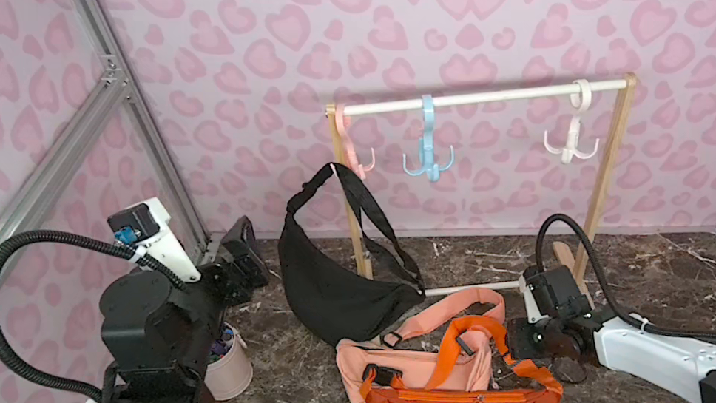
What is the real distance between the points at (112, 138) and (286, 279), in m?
0.380
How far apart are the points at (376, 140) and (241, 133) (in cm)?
26.2
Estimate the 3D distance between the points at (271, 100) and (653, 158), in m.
0.756
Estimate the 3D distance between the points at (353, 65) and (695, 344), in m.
0.731
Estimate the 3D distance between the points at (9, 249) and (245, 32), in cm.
64.7
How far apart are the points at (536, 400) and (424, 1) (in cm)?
67.1
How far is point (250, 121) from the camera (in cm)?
105.6
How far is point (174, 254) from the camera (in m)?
0.557
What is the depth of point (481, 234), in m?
1.240
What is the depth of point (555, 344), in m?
0.799
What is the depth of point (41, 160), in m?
0.782
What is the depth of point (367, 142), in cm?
109.1
